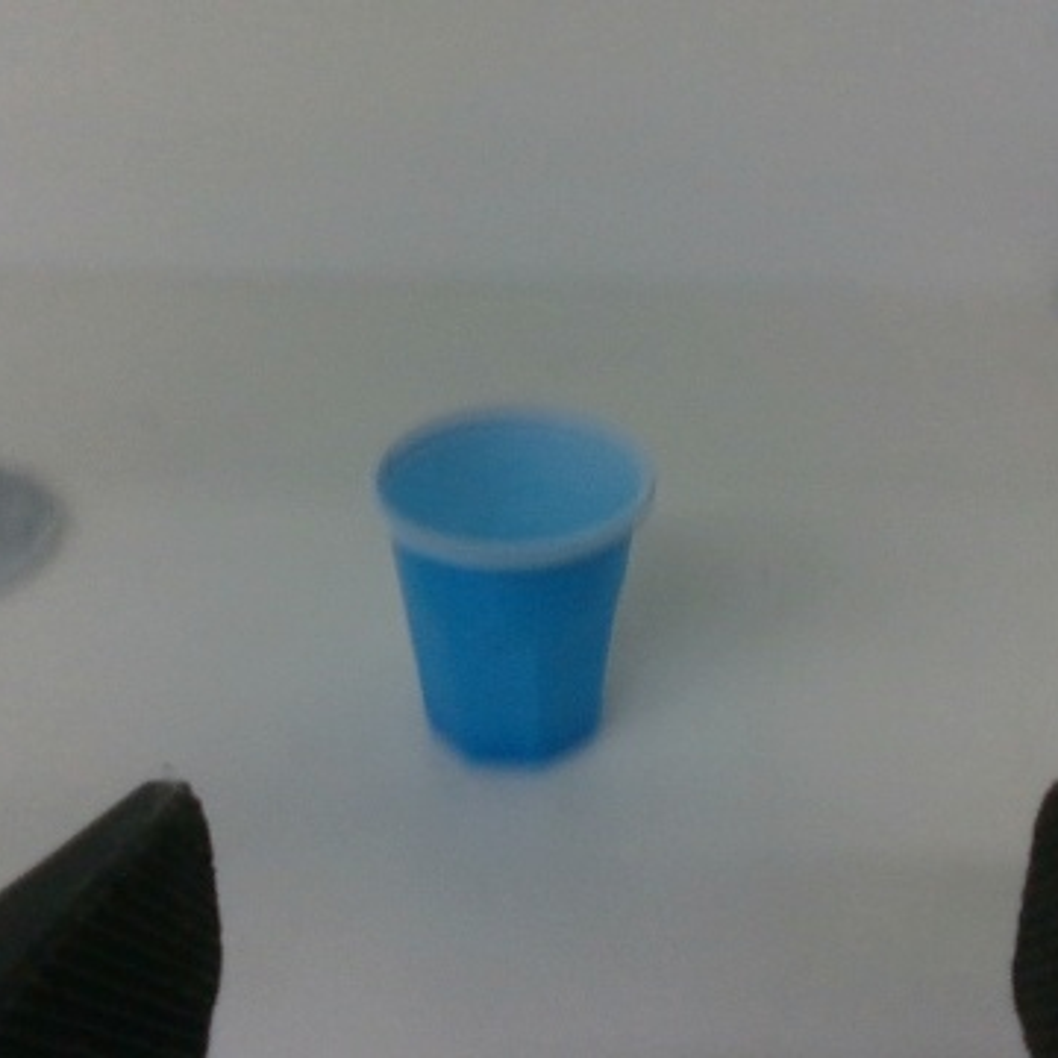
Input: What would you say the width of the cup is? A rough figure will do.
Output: 5 centimetres
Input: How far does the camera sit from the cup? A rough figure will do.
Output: 35 centimetres
